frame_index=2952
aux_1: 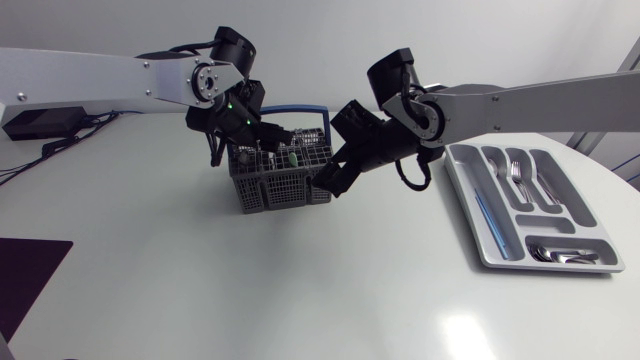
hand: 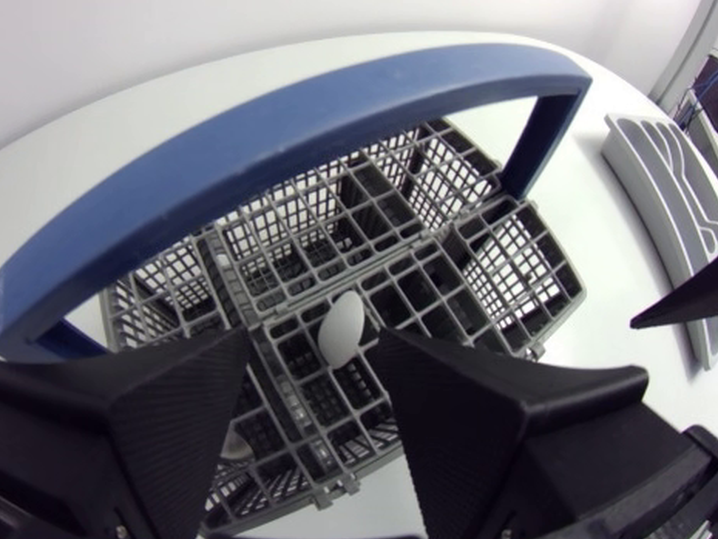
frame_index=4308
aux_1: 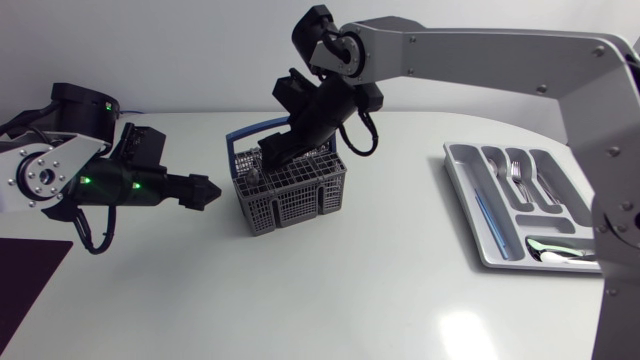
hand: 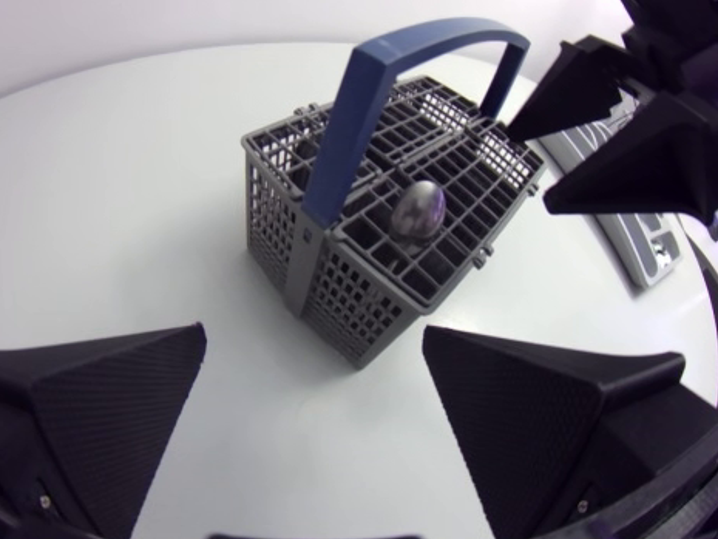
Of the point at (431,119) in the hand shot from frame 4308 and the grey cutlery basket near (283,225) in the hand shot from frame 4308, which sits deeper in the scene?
the point at (431,119) in the hand shot from frame 4308

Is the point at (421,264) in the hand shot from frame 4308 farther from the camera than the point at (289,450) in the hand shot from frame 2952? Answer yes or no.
yes

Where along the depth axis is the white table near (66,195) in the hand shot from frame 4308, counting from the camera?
around 0.262 meters

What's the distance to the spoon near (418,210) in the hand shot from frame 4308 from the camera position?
around 0.166 meters

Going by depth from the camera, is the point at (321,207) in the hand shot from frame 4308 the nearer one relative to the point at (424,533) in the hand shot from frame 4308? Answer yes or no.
yes

